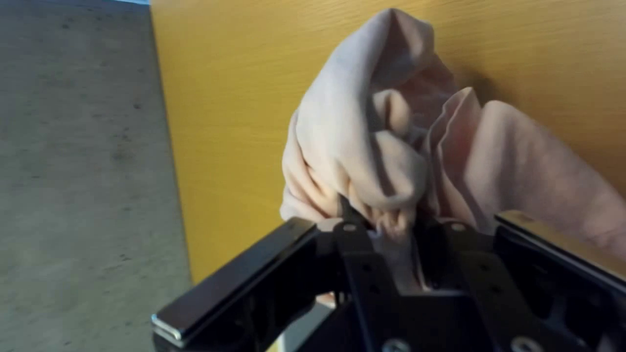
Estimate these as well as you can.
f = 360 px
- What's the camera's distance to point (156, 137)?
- Approx. 0.752 meters
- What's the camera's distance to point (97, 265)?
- Approx. 0.692 meters
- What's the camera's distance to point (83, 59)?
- Approx. 0.644 meters
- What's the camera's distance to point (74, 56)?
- Approx. 0.634 meters
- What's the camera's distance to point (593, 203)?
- Approx. 0.160 meters
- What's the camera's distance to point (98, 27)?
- Approx. 0.658 meters
